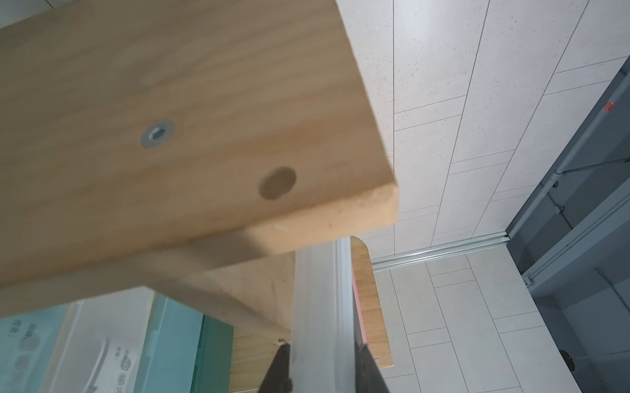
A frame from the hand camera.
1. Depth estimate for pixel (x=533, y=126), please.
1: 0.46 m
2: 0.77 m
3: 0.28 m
1
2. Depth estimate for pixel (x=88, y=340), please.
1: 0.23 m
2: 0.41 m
1
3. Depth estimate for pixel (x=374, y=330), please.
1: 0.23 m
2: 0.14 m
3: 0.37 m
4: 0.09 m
3
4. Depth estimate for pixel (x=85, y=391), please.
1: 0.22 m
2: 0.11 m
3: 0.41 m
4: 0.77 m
1
